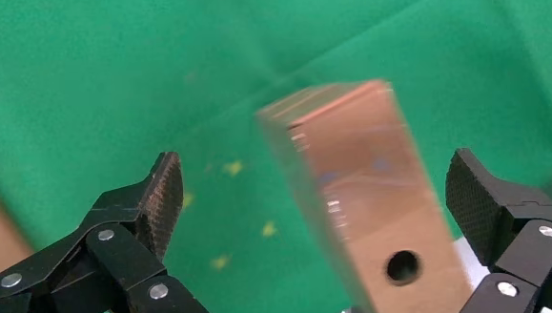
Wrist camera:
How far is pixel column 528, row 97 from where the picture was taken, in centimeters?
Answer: About 50.0 cm.
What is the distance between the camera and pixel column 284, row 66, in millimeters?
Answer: Looks like 445 mm.
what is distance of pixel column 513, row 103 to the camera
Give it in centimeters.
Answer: Looks like 49.8 cm.
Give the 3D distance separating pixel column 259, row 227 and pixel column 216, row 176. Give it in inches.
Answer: They're about 3.1 in apart.
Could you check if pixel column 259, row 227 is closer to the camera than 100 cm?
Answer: Yes.
